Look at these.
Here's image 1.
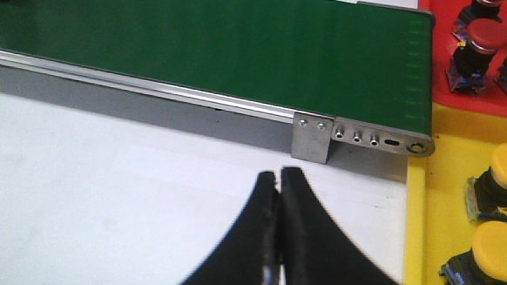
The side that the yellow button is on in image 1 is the right.
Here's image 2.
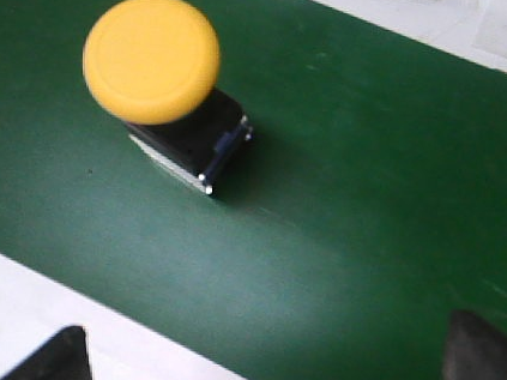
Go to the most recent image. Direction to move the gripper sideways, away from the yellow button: right.
